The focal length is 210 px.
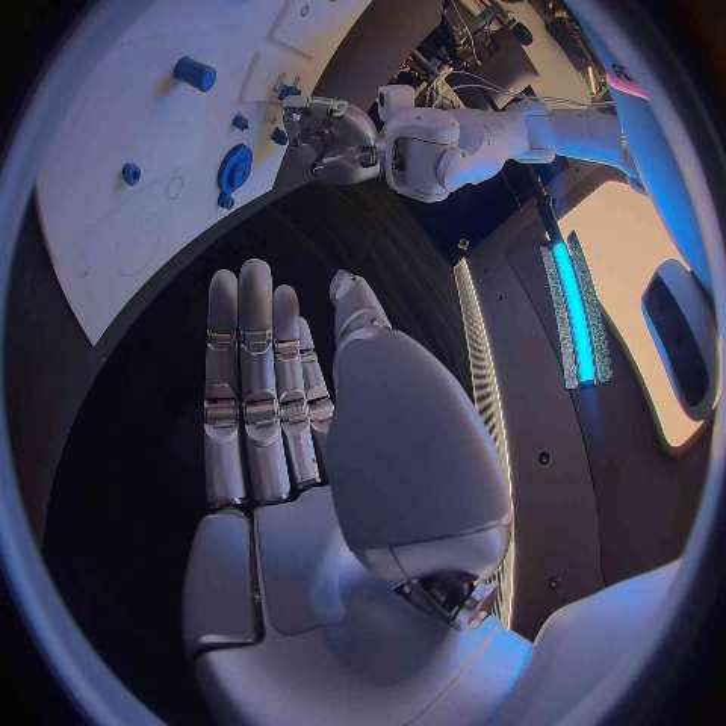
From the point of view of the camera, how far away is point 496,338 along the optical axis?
5.302 ft

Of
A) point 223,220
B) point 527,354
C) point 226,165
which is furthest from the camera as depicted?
point 527,354

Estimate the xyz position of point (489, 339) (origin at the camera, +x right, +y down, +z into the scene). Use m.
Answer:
(1.250, -0.176, 1.692)

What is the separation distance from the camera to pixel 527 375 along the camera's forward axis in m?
1.205

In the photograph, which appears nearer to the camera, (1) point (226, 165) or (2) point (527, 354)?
(1) point (226, 165)

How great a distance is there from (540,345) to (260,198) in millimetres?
1811

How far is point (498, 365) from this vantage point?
1.486 metres

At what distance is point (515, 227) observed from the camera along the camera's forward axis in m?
1.917

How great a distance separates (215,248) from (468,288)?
2632 millimetres

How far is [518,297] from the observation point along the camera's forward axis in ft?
5.093

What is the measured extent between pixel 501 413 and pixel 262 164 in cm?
169.6

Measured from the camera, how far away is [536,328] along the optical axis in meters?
1.264

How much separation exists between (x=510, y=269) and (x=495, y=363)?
0.979 metres

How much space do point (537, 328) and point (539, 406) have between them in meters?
0.551

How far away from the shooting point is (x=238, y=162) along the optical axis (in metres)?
0.194

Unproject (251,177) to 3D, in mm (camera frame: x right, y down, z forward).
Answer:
(-181, -255, 268)

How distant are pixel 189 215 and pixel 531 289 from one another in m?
2.235

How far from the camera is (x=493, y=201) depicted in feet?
6.909

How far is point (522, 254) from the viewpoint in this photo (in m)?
1.669

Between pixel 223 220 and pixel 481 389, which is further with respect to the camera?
pixel 481 389

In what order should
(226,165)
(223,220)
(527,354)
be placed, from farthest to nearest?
(527,354), (223,220), (226,165)

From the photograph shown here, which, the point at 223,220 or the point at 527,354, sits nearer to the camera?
the point at 223,220

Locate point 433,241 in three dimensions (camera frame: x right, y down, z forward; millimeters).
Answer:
(1049, -1343, 2513)
